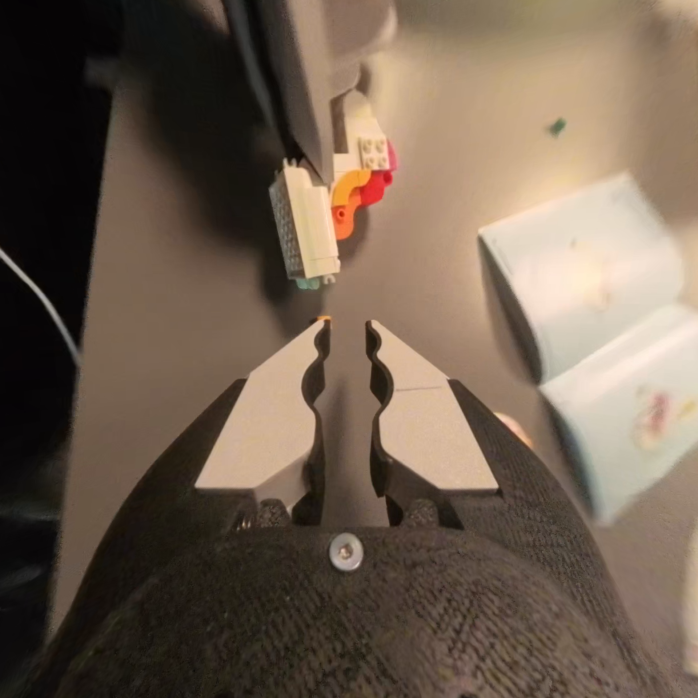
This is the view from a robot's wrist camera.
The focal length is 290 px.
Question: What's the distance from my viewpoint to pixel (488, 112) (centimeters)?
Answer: About 22 centimeters.

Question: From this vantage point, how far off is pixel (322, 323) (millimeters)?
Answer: 127 millimeters.

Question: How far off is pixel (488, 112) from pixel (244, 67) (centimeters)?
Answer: That's roughly 17 centimeters.

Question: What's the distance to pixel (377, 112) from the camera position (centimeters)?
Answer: The camera is 19 centimeters from pixel (377, 112).

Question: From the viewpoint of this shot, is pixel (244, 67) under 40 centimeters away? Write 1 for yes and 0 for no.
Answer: 1

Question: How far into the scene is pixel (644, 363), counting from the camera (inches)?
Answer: 10 inches from the camera.

